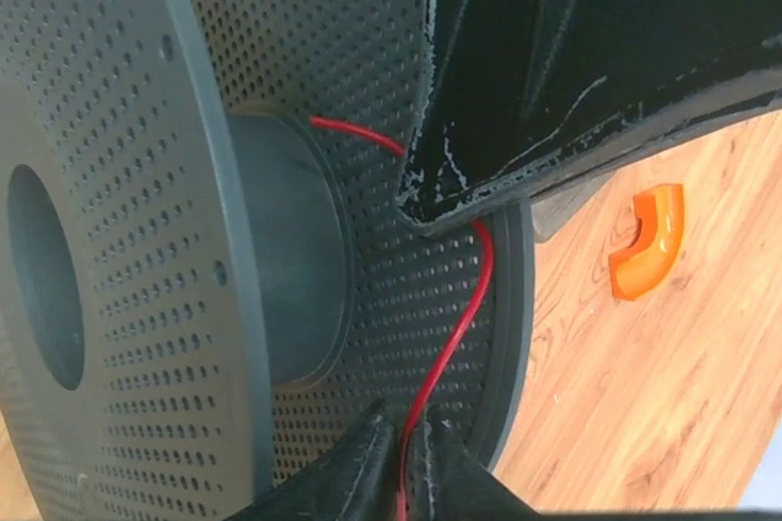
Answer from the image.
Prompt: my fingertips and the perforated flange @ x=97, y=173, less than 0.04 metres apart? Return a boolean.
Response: False

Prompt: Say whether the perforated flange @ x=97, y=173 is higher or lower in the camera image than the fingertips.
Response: Higher

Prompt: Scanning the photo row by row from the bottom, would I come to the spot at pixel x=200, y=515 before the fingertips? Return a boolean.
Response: True

